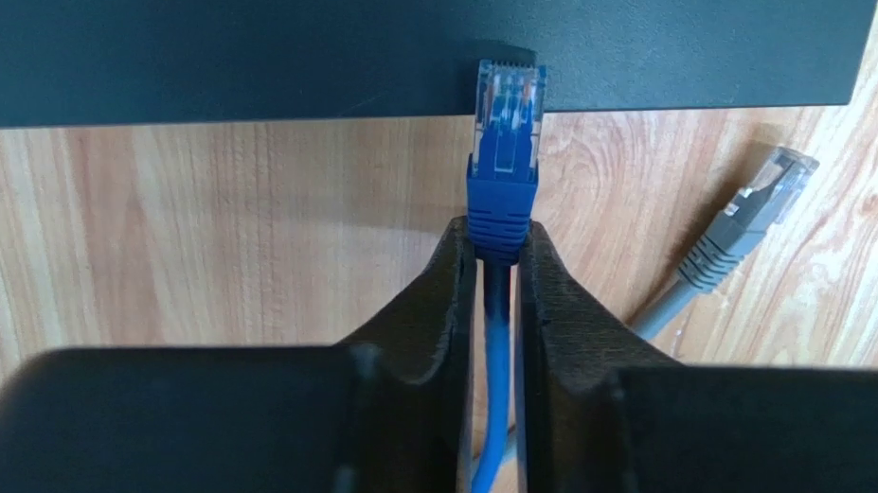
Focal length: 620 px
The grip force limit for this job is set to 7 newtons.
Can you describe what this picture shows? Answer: A dark gripper holds a blue network cable by its plug at the edge of a dark panel, with a grey cable lying to the right on a wood-grain surface.
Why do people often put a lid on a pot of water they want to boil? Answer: A lid keeps the heat in, so the water boils sooner.
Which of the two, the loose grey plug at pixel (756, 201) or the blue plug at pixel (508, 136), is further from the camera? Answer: The loose grey plug
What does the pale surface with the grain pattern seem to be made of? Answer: It seems to be made of wood or a wood-look laminate.
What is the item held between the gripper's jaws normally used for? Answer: It is normally used to connect devices to a wired network.
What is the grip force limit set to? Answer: 7 newtons
